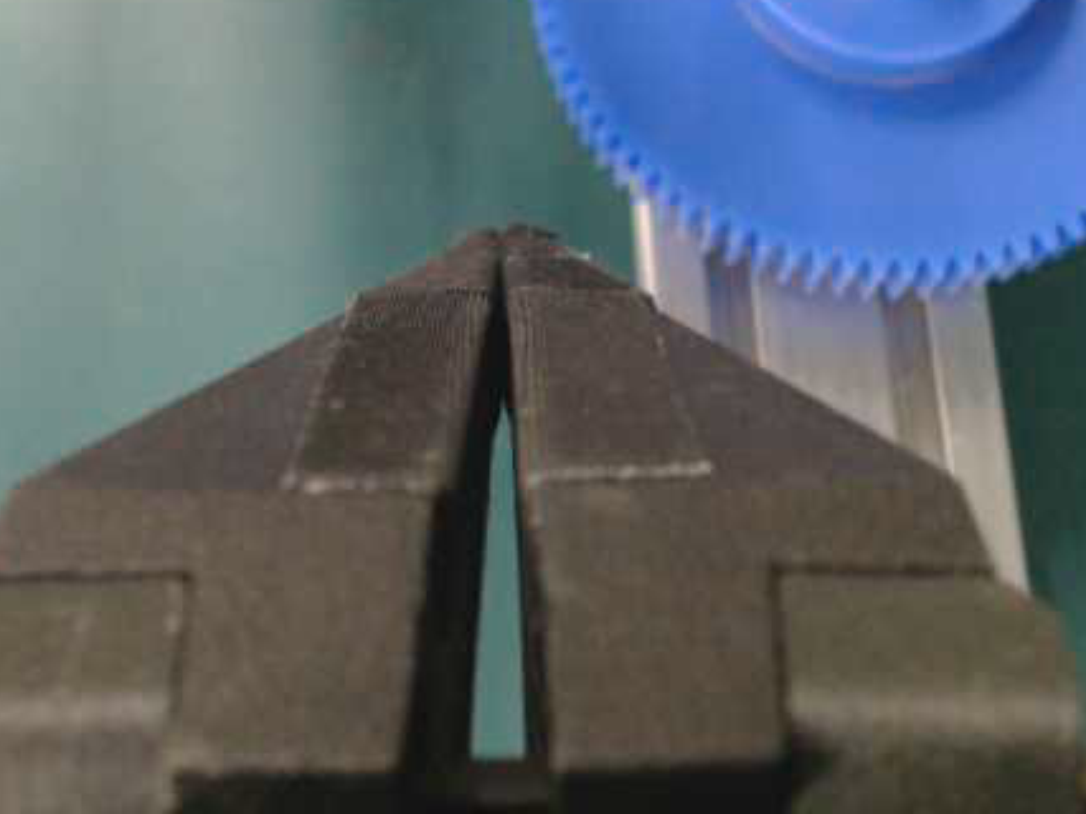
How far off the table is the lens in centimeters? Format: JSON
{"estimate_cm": 30.5}

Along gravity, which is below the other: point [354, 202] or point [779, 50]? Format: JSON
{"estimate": "point [354, 202]"}

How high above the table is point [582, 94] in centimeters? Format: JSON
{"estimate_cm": 5.1}

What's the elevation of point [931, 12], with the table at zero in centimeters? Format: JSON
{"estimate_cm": 6.2}

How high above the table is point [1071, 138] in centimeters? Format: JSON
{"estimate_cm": 5.2}

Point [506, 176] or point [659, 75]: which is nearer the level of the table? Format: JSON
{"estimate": "point [506, 176]"}

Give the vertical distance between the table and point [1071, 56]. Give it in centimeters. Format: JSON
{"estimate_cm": 5.2}

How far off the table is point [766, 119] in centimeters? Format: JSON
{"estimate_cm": 5.1}

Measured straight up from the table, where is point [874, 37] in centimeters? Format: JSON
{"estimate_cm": 6.1}

